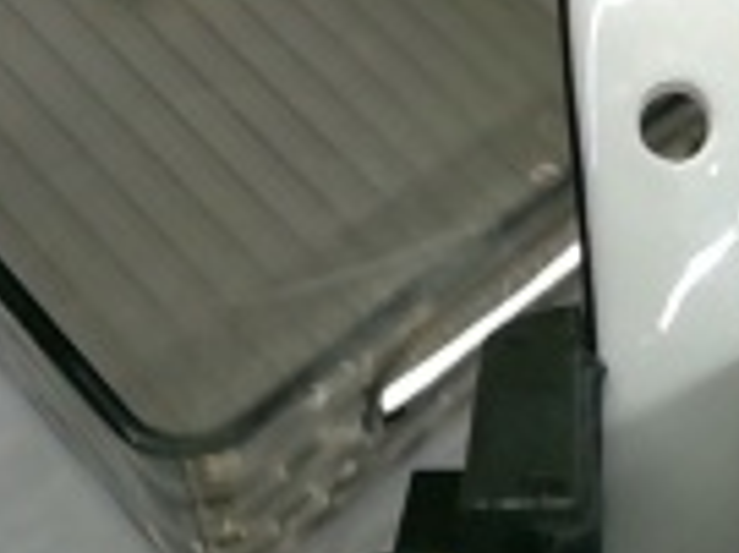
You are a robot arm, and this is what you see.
The distance from the camera to pixel x=117, y=221 is 253 millimetres.
The z-distance from the camera to pixel x=35, y=320 is 160 millimetres.
Compared with pixel x=544, y=205, pixel x=166, y=402 is farther from the lens by 62 millimetres.
The nearer to the camera, of pixel x=73, y=79 and pixel x=260, y=528, is pixel x=260, y=528.
The 3D distance between pixel x=117, y=221 and pixel x=35, y=320 comes to 95 millimetres.
The distance from the camera to pixel x=281, y=342 is 241 millimetres.
